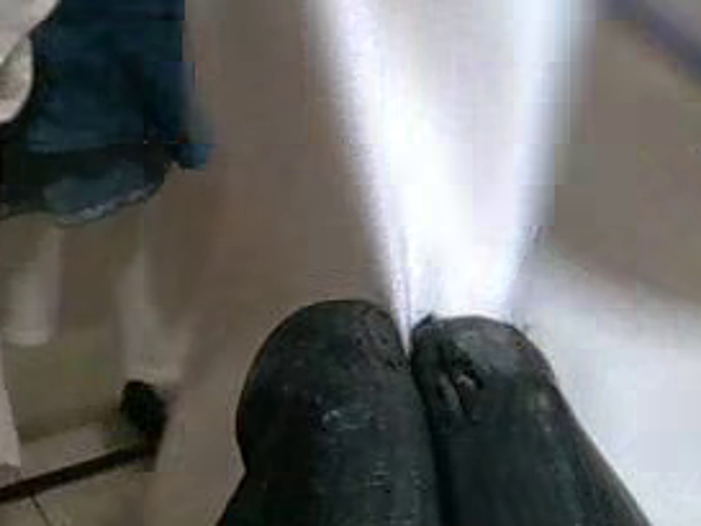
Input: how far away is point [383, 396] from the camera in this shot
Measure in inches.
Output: 2.9in
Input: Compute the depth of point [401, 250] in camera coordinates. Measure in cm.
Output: 10.6cm
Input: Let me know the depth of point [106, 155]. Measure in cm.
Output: 85.9cm
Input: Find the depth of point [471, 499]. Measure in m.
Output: 0.070m
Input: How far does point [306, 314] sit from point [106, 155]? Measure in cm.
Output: 80.0cm
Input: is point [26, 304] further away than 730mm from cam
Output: yes
